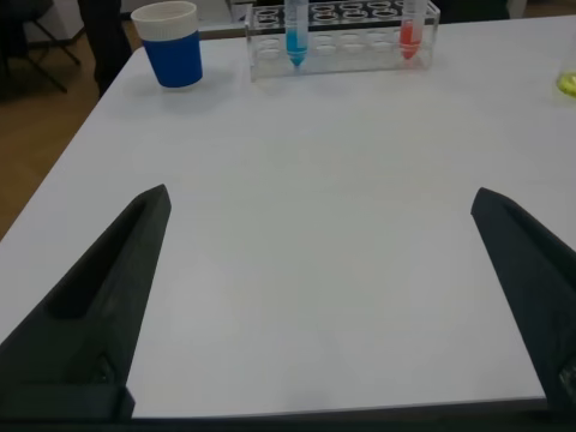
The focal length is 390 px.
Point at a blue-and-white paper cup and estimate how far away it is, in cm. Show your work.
Pixel: (166, 22)
Edges: (145, 47), (198, 42)
Size in the image = √((198 − 145)² + (47 − 42)²) = 53 px
Real size ≈ 6.4 cm
Depth = focal length × real size ÷ size in the image = 390 × 6.4 ÷ 53 = 47.1 cm
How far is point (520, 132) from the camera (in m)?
0.394
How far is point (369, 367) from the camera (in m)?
0.226
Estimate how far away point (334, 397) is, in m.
0.215
